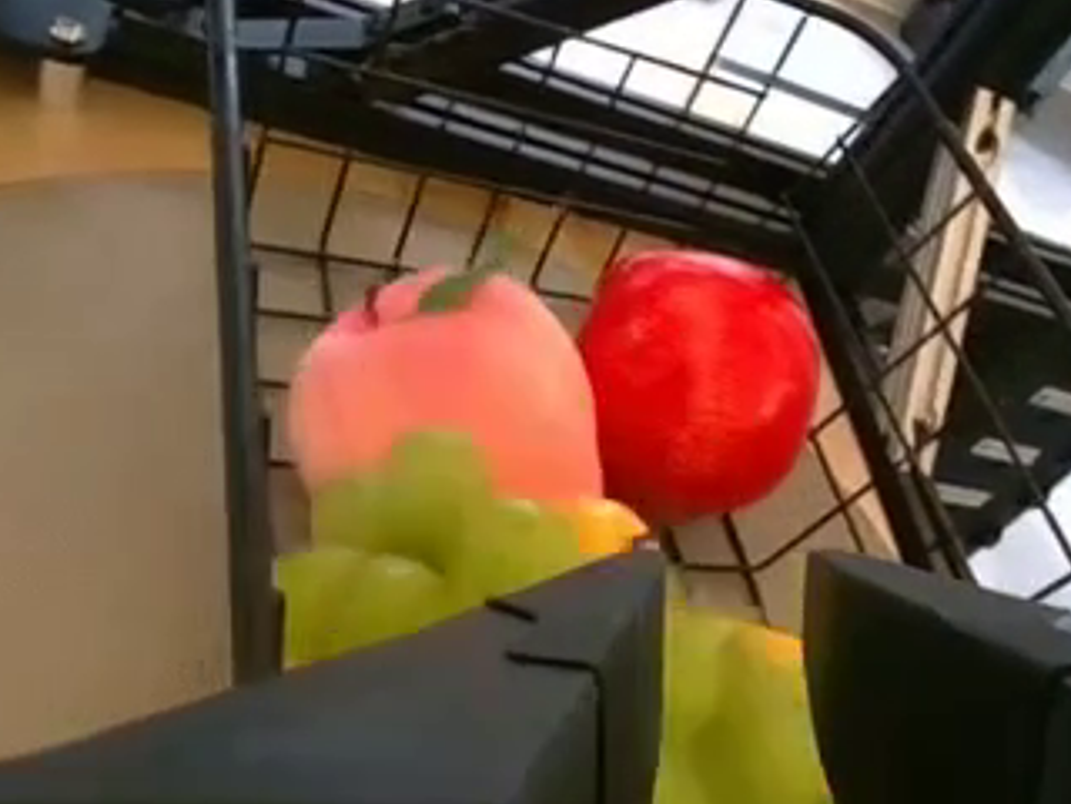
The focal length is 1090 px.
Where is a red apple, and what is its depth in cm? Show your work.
Position in the image: (694, 333)
Opposite edges: (680, 254), (729, 507)
Apparent size = sqrt((729 - 680)**2 + (507 - 254)**2) = 258 px
Actual size ~ 7.5 cm
Depth = focal length * actual size / apparent size = 1090 * 7.5 / 258 = 31.7 cm
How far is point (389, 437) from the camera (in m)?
0.233
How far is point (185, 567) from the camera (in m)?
0.272
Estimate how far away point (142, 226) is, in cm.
33.9
